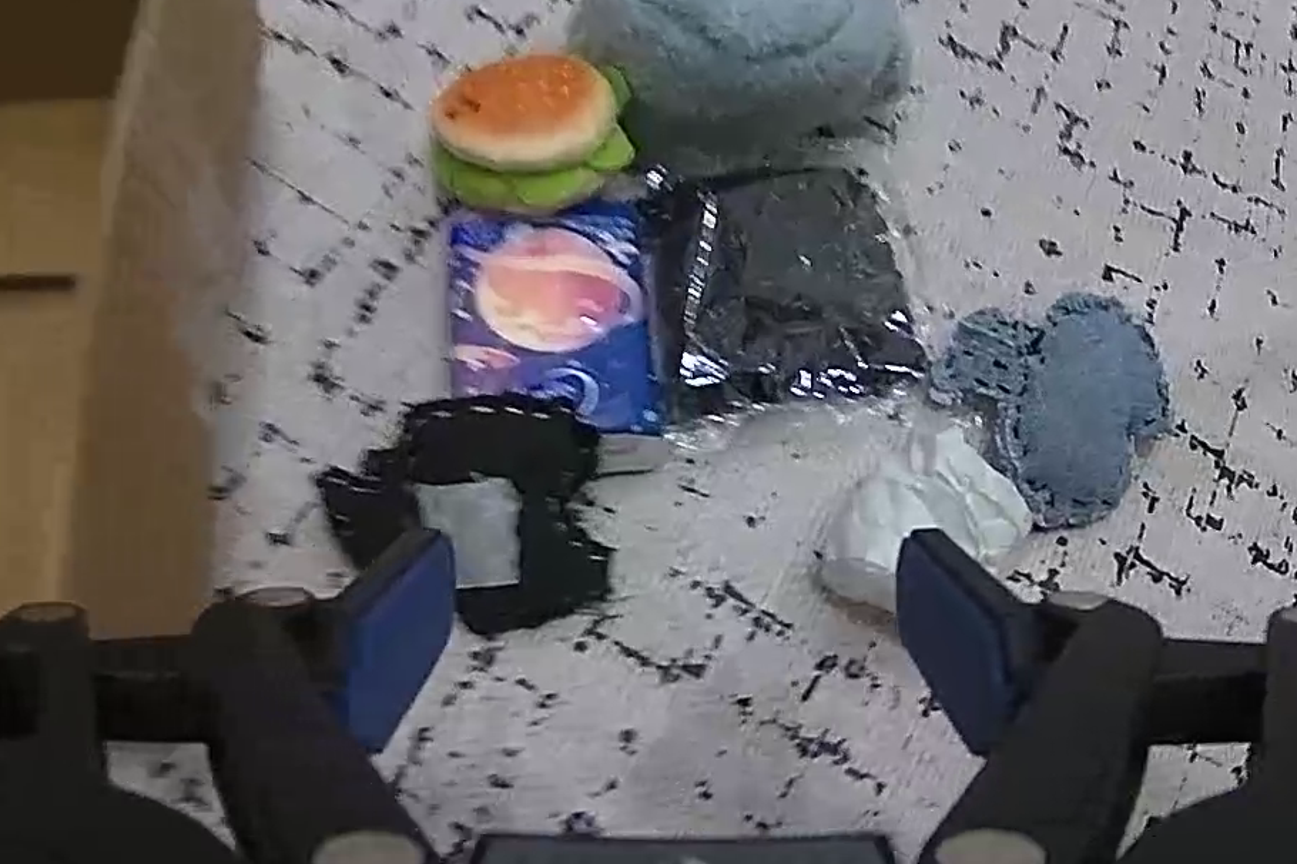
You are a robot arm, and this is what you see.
[request] What width must the gripper clear to close on the burger plush at (x=529, y=133)?
A. 5.0 cm
B. 2.9 cm
[reply] A. 5.0 cm
[request] Next: the burger plush at (x=529, y=133) or the patterned bedspread at (x=1186, y=94), which is closer to the camera?
A. the patterned bedspread
B. the burger plush
[reply] B. the burger plush
[request] Where along the depth axis is the fluffy light-blue ball at (x=743, y=17), counting from the camera?
A. 56.5 cm
B. 26.9 cm
C. 118.7 cm
D. 12.8 cm
[reply] B. 26.9 cm
